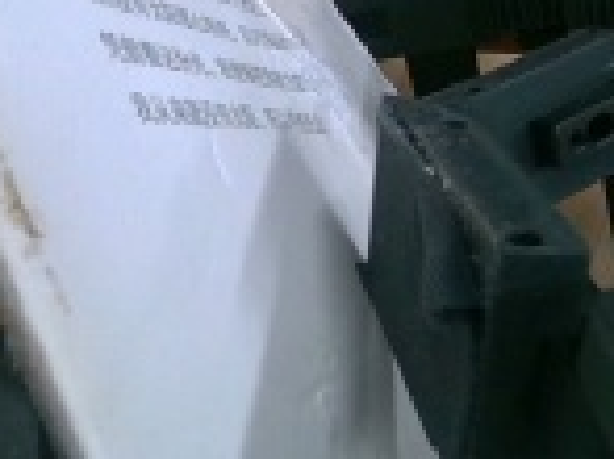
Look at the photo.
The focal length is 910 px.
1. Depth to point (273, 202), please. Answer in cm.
13 centimeters.
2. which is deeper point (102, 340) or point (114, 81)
Point (114, 81).
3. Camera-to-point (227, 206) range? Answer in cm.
11 centimeters.
